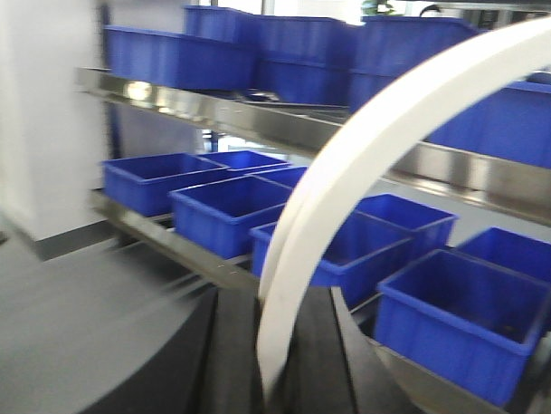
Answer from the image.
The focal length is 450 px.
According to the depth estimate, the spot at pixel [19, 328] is 1.69 m from the camera.
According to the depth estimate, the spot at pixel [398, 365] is 1.15 m from the camera.
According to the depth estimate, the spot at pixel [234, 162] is 2.41 m from the camera.
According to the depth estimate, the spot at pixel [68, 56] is 1.83 m from the camera.
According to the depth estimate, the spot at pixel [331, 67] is 1.66 m from the camera.
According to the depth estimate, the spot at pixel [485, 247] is 1.84 m from the camera.
